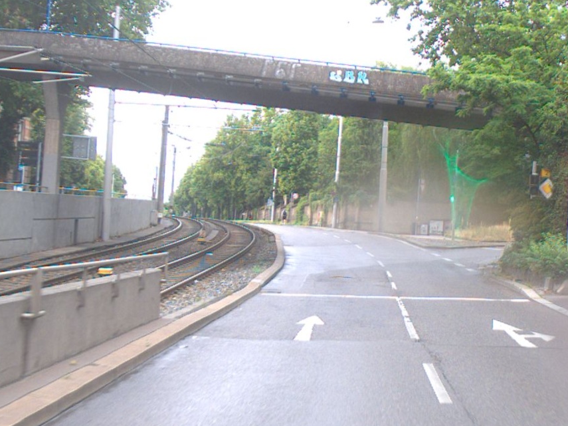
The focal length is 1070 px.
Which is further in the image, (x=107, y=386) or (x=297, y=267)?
(x=297, y=267)

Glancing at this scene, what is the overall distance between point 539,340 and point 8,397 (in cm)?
921

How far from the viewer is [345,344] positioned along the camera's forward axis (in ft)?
47.9

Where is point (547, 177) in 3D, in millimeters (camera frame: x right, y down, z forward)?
(7303, -933, 29393)

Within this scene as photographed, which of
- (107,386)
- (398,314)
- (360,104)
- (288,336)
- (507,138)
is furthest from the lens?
(360,104)

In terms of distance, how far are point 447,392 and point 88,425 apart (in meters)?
3.60

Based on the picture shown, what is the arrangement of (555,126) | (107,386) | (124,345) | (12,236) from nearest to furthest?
(107,386), (124,345), (555,126), (12,236)

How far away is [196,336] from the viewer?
48.7ft

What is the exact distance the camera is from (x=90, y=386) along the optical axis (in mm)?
9596

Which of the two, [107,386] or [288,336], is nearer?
[107,386]

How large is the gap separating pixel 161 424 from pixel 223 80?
29141 millimetres

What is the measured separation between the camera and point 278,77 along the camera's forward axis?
37.1 m

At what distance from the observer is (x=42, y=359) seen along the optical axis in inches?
392

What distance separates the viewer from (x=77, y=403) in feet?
30.2

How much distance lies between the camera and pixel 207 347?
1365 cm

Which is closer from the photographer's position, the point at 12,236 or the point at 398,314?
the point at 398,314

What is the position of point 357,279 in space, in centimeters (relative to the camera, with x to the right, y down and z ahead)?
(214, 183, 3102)

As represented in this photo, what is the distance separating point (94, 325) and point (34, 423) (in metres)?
3.92

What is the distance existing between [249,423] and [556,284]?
18.8m

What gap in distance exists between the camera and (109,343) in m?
12.6

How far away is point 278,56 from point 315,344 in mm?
24428

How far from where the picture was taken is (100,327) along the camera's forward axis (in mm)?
12212

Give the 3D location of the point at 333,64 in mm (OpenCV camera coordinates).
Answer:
(1724, -4906, 37365)
